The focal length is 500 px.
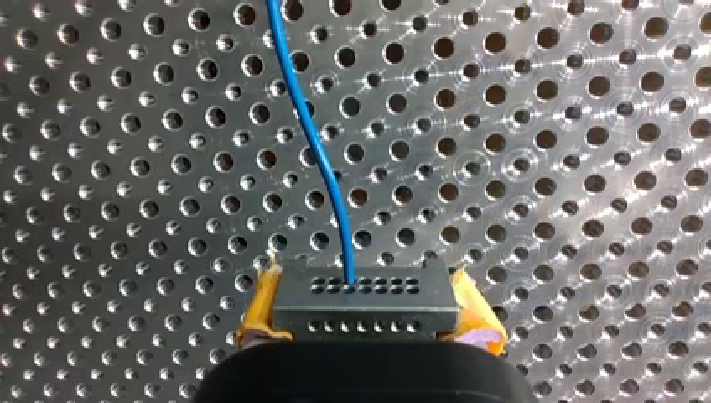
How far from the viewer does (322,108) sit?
0.714 feet

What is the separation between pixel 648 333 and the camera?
23.1cm

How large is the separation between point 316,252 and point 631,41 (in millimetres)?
157

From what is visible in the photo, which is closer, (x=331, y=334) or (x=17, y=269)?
(x=331, y=334)

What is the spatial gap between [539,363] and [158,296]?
0.190 meters

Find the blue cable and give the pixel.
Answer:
[312,143]

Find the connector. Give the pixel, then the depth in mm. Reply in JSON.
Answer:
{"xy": [366, 299], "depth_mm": 121}

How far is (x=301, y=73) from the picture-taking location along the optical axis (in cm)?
21.4

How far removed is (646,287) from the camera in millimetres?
225

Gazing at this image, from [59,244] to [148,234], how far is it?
1.89 inches

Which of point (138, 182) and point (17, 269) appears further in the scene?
point (17, 269)

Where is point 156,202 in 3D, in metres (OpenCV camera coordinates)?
(-0.095, -0.006, 0.240)

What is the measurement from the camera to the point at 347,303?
0.121m

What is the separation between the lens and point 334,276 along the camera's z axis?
0.131 metres

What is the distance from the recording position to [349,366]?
8.7 centimetres

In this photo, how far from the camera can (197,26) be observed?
0.215 m

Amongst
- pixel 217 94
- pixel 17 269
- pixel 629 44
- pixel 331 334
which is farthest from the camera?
pixel 17 269

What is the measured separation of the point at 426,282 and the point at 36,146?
0.683ft

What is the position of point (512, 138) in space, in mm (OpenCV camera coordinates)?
(65, -32, 213)
